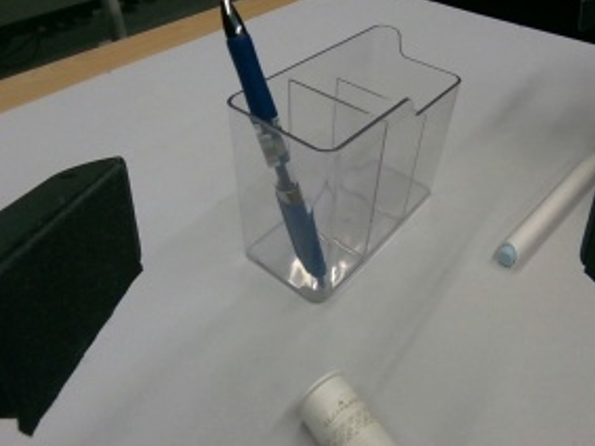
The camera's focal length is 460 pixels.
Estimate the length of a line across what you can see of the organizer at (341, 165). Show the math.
Real size: about 14.6 cm
Edges: (245, 236), (410, 60)
Apparent size = sqrt((410 - 245)^2 + (236 - 60)^2) = 241 px
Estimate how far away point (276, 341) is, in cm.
23.1
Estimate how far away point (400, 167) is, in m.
0.246
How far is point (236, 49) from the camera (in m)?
0.198
